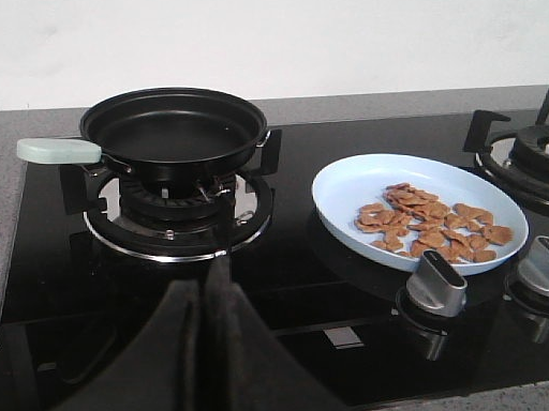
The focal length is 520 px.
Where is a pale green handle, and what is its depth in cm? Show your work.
Pixel: (48, 151)
Edges: (16, 150), (101, 152)
Size in pixels = √((101 − 16)² + (152 − 150)²) = 85 px
Actual size ≈ 6.0 cm
Depth = focal length × actual size ÷ size in pixels = 520 × 6.0 ÷ 85 = 36.7 cm
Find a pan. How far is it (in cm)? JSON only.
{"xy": [158, 135], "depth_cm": 50.6}
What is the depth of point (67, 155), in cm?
36.0
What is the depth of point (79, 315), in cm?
38.2
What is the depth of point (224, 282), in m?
0.12
